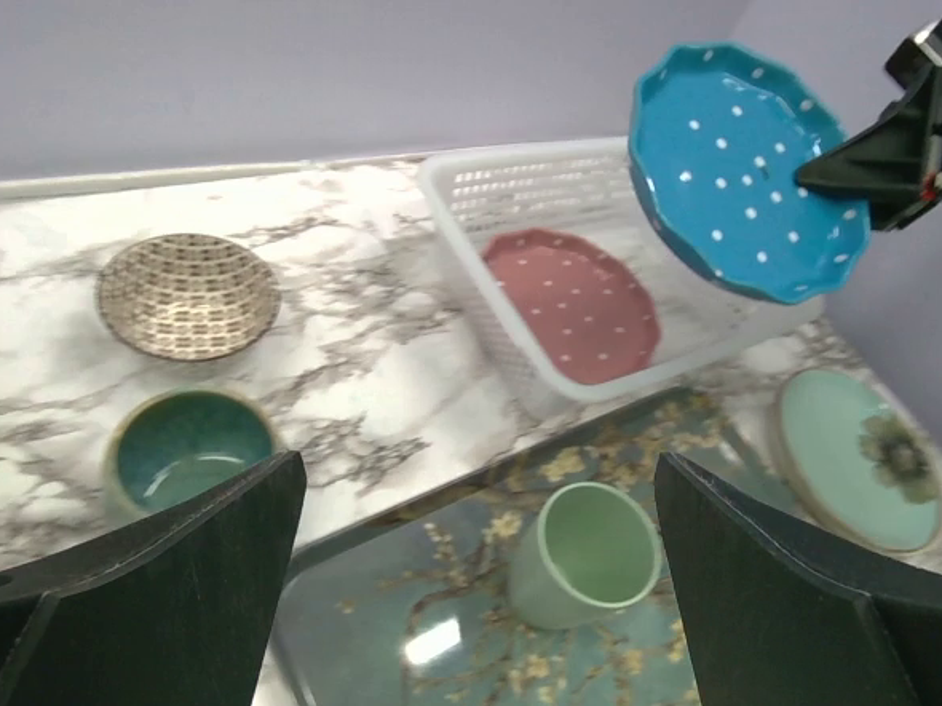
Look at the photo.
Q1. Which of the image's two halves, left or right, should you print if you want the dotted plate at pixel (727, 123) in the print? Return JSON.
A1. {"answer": "right"}

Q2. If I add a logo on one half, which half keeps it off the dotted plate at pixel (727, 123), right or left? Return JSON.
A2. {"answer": "left"}

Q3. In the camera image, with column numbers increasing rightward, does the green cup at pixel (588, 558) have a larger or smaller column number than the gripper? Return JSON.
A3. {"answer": "larger"}

